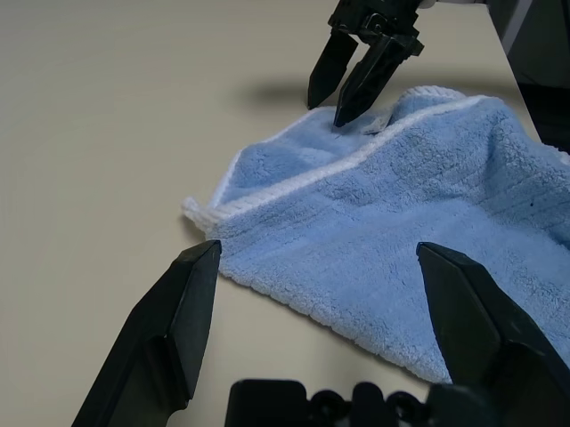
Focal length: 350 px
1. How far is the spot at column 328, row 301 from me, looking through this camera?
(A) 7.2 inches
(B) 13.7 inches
A
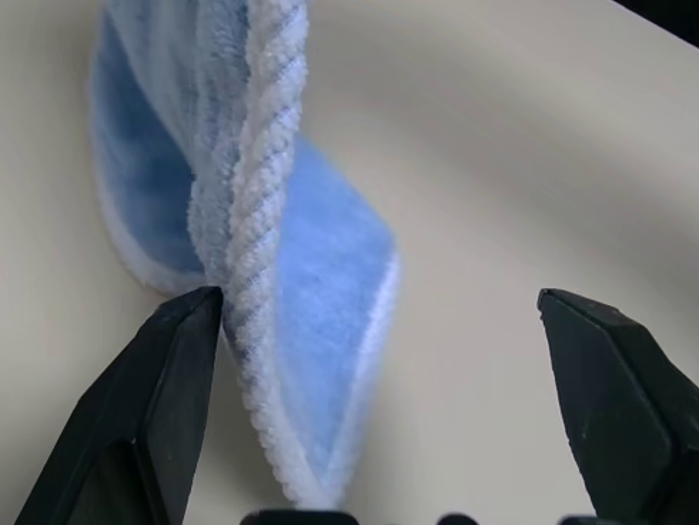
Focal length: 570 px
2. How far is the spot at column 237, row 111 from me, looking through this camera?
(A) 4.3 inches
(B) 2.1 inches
A
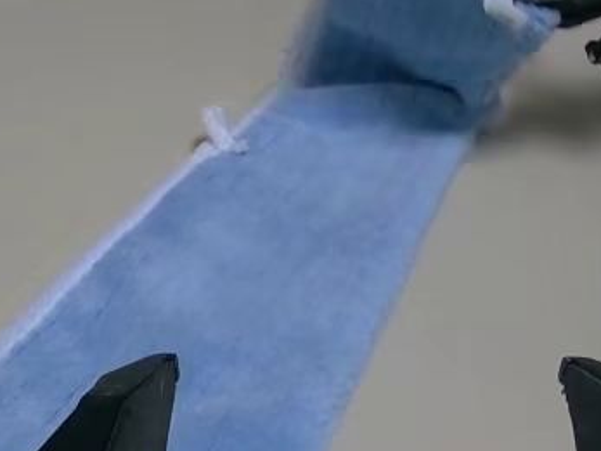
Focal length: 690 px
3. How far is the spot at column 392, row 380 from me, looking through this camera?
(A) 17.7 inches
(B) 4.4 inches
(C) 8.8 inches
C
